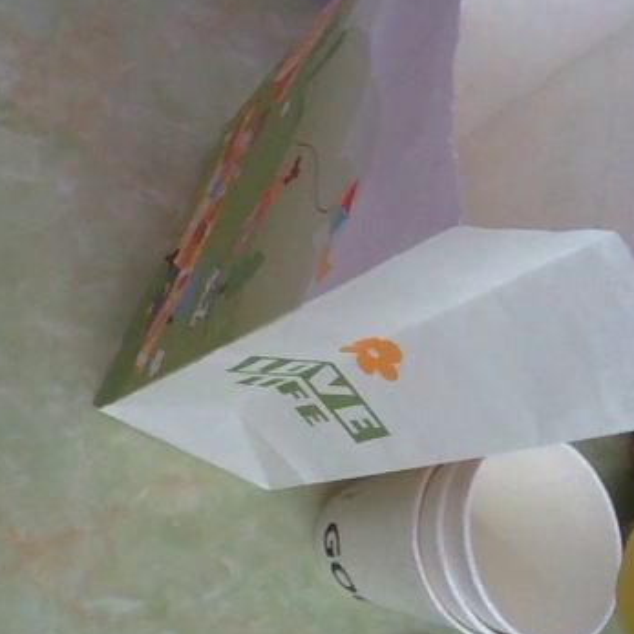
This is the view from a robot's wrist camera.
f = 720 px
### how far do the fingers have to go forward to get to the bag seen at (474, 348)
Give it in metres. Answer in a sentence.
The forward distance from the fingertips along the gripper's axis to the bag seen at (474, 348) is 0.125 metres.

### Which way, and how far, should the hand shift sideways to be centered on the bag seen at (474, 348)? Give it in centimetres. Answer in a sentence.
The off-center distance of the bag seen at (474, 348) from the gripper centerline is 6.7 centimetres to the right.

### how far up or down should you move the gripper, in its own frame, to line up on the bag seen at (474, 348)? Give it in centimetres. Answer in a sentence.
The up/down move of the end effector in its own frame that lines it up with the bag seen at (474, 348) is 5.6 centimetres down.

